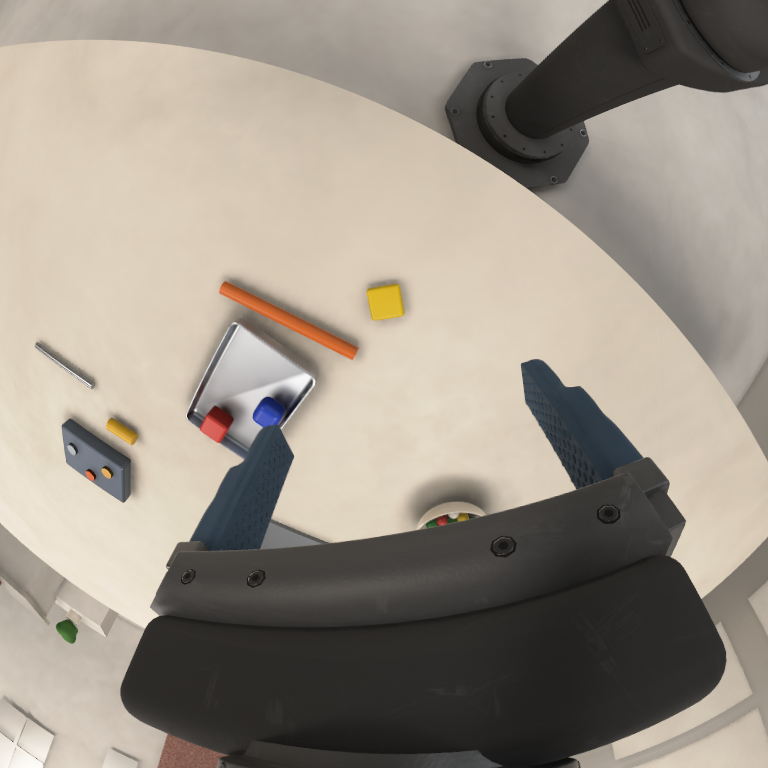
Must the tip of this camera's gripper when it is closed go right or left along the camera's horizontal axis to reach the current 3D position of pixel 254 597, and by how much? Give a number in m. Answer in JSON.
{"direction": "left", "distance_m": 0.033}

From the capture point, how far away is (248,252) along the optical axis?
13.69 inches

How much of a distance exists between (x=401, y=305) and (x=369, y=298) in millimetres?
34

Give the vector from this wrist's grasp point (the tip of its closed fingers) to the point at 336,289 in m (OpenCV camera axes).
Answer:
(-0.057, -0.114, 0.211)

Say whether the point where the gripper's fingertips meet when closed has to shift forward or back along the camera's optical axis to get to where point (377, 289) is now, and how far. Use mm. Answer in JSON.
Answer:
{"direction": "forward", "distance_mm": 200}

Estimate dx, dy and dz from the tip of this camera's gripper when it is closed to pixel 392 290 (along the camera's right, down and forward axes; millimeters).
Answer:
(2, -109, 200)

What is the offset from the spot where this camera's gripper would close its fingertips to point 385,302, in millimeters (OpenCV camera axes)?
(-5, -98, 206)

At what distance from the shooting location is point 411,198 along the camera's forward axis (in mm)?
319

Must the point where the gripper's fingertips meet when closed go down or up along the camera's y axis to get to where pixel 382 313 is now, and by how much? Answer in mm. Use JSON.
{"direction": "up", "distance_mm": 87}

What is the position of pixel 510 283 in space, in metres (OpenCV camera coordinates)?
(0.136, -0.108, 0.353)

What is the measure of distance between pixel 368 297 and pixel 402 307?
37mm

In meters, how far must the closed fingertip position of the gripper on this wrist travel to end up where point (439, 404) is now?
0.275

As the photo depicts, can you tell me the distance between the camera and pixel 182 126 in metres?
0.278

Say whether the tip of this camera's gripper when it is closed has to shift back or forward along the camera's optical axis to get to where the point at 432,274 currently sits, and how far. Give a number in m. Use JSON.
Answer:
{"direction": "forward", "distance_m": 0.200}

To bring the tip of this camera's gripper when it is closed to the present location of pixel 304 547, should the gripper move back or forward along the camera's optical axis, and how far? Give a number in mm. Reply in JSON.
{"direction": "back", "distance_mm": 85}

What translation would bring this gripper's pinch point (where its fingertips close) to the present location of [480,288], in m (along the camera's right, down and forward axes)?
(0.096, -0.115, 0.204)

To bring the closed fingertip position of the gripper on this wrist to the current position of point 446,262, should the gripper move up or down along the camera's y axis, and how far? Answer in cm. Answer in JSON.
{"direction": "up", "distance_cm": 13.9}

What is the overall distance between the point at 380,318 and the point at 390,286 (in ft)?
0.118

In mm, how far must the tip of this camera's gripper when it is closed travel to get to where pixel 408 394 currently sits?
265

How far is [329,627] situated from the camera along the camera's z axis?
0.170 ft
